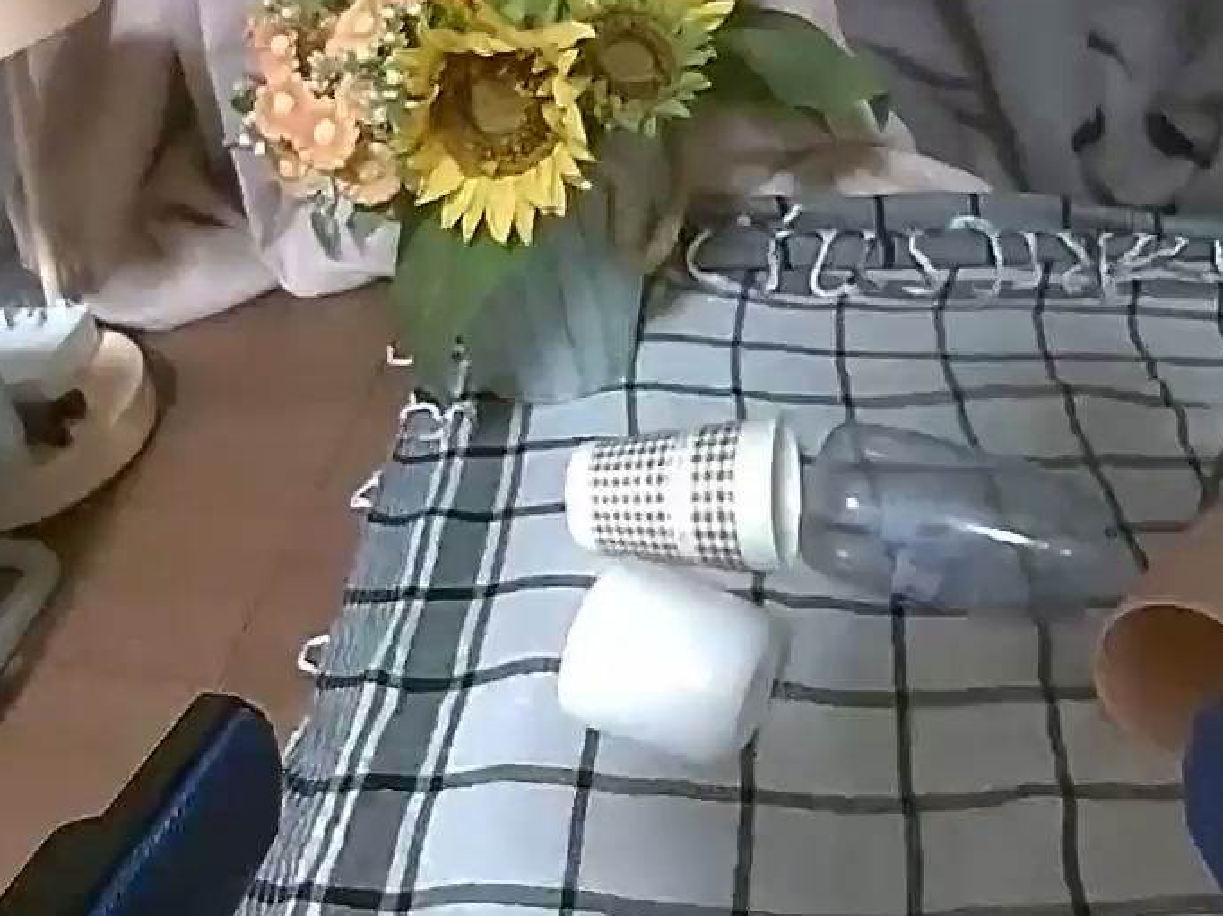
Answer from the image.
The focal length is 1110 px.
1. If the tan cup at pixel 1216,608 and the patterned paper cup at pixel 719,495 swapped places, which way would the tan cup at pixel 1216,608 have to move across the image, left or right?
Left.
2. After turning the image a quarter turn counterclockwise, would the white cup at pixel 669,656 sit above or below the tan cup at pixel 1216,608?
Below.
3. If each object's y is its pixel distance from the top edge of the image, which is farther from zero, the white cup at pixel 669,656 or the patterned paper cup at pixel 719,495?
The white cup.
